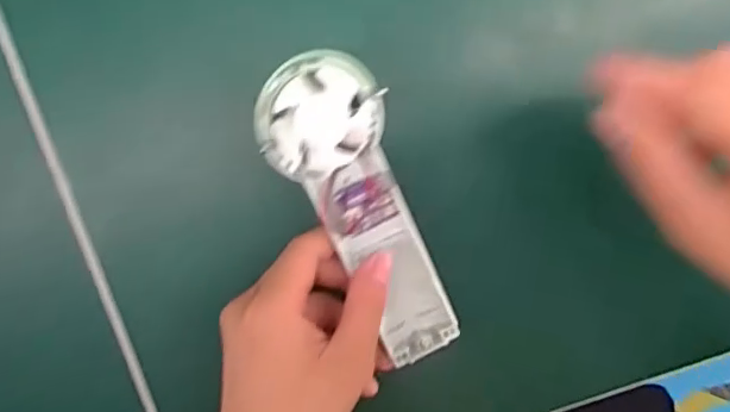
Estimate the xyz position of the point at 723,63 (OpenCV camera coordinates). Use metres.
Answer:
(0.141, -0.056, 0.259)

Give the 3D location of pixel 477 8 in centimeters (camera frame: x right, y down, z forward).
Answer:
(9.4, -16.5, 55.5)

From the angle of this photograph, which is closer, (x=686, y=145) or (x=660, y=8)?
(x=686, y=145)

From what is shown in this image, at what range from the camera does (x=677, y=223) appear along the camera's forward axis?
0.902ft

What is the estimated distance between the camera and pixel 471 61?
57.2cm

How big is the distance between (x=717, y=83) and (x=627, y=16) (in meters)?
0.320

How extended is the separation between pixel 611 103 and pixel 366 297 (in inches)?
5.93

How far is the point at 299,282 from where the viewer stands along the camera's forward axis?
332 mm

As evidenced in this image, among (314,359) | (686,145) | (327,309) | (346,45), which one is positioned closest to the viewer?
(686,145)

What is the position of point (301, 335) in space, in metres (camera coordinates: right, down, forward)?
(-0.031, 0.063, 0.324)

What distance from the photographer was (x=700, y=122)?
0.869 feet

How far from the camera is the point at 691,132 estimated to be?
26.7cm

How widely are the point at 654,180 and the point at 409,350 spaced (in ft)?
0.534

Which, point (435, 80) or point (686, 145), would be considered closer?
point (686, 145)

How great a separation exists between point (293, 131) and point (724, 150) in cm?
18.6

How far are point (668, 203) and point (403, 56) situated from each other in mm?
323

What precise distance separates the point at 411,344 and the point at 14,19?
0.272m

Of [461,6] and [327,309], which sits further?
[461,6]

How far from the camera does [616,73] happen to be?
0.273 meters

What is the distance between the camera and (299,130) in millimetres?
318

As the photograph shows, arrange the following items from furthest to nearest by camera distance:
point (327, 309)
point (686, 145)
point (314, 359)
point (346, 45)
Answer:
1. point (346, 45)
2. point (327, 309)
3. point (314, 359)
4. point (686, 145)

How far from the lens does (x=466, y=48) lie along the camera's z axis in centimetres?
56.7

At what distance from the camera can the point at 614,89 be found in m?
0.275
